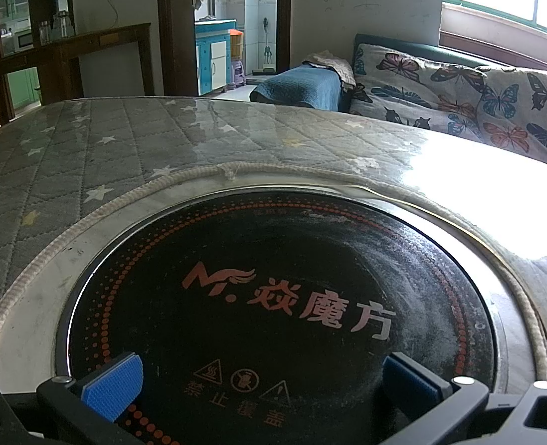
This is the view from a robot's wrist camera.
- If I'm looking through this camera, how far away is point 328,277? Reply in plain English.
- Relative to the camera, point 328,277 sits at a depth of 21.1 centimetres.
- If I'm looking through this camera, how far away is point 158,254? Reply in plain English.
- Relative to the camera, point 158,254 sits at a depth of 22.6 centimetres.
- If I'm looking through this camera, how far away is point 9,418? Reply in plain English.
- Relative to the camera, point 9,418 sits at a depth of 5.9 centimetres.
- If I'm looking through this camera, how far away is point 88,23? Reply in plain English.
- Relative to the camera, point 88,23 sits at a depth of 225.0 centimetres.
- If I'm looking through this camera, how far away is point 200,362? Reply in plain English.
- Relative to the camera, point 200,362 sits at a depth of 15.9 centimetres.
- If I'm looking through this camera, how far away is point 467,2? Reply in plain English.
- Relative to the camera, point 467,2 sits at a depth of 198.6 centimetres.
